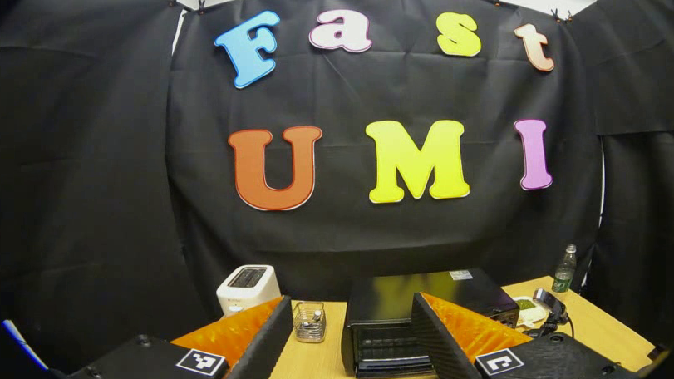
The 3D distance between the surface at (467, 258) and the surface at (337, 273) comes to 17 in.
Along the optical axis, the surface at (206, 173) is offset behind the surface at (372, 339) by 12 in.
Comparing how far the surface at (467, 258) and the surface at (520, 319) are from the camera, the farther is the surface at (467, 258).
